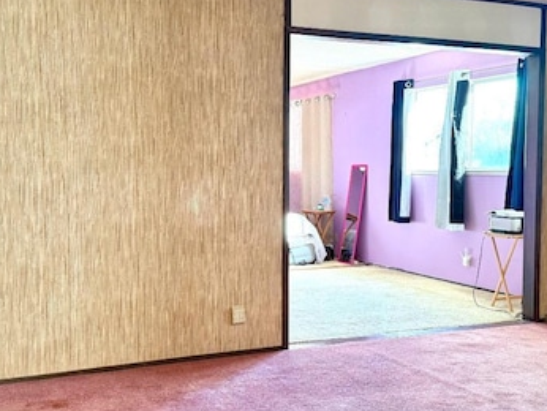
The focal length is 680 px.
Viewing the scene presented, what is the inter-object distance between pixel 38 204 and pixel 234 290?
129cm

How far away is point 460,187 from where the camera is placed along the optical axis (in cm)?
697

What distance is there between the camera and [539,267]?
5357mm

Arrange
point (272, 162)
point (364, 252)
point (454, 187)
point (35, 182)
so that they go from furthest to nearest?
point (364, 252) > point (454, 187) > point (272, 162) > point (35, 182)

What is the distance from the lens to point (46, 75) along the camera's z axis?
3.68 meters

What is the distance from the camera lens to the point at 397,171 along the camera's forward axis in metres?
7.74

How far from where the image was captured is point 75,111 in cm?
376

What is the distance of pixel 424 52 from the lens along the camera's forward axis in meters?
7.36

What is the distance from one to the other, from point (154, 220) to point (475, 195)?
396cm

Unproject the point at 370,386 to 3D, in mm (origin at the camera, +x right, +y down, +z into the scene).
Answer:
(519, 970, 3673)

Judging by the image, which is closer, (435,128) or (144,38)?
(144,38)

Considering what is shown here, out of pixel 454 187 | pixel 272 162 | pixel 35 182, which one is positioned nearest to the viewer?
pixel 35 182

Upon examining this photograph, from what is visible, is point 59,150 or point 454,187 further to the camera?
point 454,187

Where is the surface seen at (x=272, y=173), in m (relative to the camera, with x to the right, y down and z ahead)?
(-0.01, -0.21, 4.34)

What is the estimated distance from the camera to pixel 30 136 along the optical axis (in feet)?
12.0

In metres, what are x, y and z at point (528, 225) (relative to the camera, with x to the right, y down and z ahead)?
(1.99, 0.16, 5.42)

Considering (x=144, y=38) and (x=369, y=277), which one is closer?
(x=144, y=38)

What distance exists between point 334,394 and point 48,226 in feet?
5.87

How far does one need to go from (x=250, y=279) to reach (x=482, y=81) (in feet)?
12.1

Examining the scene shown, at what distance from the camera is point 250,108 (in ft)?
13.9

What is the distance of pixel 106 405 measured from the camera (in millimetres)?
3331

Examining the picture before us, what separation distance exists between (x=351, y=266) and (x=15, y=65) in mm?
5411

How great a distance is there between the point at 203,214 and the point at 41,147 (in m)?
1.01
